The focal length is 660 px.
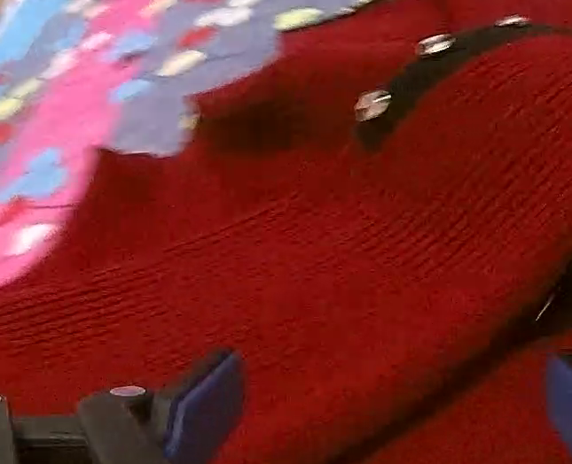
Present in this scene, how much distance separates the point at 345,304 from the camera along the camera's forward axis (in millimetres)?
241

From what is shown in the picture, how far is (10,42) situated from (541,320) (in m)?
0.822

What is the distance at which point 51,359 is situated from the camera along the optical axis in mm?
270

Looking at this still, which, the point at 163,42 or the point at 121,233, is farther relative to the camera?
the point at 163,42

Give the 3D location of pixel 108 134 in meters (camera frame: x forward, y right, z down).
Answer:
(0.484, -0.136, -0.072)

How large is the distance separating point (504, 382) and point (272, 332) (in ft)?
0.290

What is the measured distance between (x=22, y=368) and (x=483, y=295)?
7.70 inches

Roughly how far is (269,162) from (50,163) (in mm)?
236

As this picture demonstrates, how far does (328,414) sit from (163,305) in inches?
4.09

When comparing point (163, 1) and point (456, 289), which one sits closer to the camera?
point (456, 289)

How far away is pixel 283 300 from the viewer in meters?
0.256

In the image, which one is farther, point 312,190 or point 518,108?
point 312,190

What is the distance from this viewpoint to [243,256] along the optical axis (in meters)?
0.282

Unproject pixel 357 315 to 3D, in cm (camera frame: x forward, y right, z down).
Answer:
(23.4, 2.5, 3.0)

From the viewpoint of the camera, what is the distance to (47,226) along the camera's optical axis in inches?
16.31

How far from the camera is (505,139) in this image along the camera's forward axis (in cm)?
23.3

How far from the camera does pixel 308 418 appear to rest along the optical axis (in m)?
0.200

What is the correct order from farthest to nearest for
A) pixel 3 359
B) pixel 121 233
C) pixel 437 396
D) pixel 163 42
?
pixel 163 42, pixel 121 233, pixel 3 359, pixel 437 396

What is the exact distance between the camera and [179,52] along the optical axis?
1.827 ft

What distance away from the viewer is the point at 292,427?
19.8 cm

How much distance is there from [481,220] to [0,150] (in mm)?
460

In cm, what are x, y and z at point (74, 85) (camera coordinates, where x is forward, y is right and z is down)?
(59.6, -20.5, -13.6)

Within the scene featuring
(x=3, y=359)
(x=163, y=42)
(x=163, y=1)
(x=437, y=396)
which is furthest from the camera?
(x=163, y=1)
